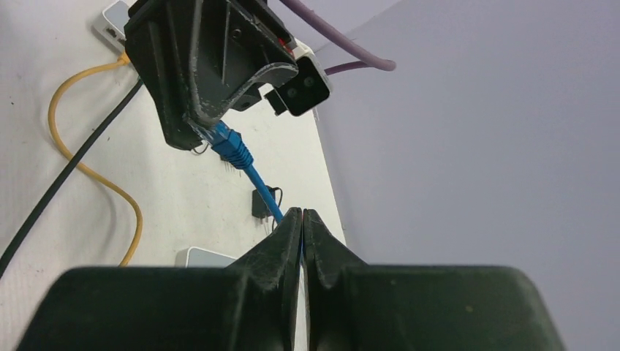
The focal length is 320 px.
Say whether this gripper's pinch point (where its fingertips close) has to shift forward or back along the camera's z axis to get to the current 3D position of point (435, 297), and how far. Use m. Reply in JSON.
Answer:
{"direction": "back", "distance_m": 0.118}

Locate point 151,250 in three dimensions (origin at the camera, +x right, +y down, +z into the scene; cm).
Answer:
(-18.7, 9.0, 37.8)

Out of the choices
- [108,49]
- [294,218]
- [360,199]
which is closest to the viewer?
[294,218]

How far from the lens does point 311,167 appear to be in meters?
0.806

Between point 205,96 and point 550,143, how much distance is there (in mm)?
733

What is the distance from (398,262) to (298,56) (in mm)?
654

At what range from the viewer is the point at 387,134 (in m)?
0.844

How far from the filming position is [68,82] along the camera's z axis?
0.330 m

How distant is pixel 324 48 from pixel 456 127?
48.0cm

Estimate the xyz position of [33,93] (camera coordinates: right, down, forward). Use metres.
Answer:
(-0.287, -0.086, 0.328)

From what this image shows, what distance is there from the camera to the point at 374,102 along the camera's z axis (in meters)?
0.876

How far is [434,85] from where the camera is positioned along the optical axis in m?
0.787

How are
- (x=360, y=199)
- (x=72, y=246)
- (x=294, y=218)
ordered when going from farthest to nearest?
(x=360, y=199)
(x=72, y=246)
(x=294, y=218)

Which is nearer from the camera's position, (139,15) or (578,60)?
(139,15)

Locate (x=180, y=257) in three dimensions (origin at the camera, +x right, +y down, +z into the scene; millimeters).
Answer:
(-160, 104, 400)

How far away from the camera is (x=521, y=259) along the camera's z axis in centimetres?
64.3

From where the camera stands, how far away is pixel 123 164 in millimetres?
385

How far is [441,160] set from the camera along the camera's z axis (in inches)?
29.80

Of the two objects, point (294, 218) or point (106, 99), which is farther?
point (106, 99)

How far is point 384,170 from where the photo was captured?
0.836m

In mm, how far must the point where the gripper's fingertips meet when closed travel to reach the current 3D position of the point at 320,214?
619

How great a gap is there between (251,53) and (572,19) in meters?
0.769

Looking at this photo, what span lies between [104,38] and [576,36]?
0.855 meters

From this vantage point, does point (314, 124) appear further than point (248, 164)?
Yes

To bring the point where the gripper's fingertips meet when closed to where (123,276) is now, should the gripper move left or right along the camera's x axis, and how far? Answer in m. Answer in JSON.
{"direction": "left", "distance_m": 0.016}

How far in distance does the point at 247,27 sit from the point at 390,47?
2.535 ft

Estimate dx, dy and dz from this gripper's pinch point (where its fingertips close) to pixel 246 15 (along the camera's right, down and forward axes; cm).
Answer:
(-3.4, -11.5, 4.2)
